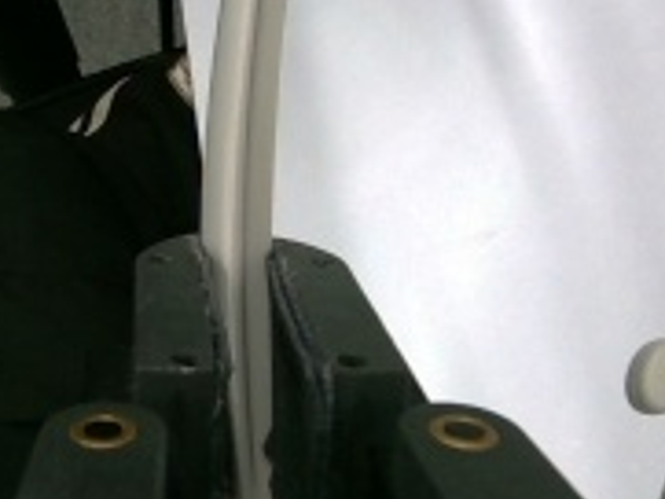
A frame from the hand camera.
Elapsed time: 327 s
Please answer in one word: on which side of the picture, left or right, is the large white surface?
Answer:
Right
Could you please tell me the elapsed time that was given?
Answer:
327 seconds
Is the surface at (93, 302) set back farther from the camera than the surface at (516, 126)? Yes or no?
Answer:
yes
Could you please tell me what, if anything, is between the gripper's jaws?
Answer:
A pale, slightly curved strip is between the gripper's jaws.
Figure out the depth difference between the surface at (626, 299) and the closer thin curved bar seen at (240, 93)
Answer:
by 4.3 inches
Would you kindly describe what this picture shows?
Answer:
A dark gripper has a pale, curved strip between its jaws, with a white surface to the right and dark material to the left.
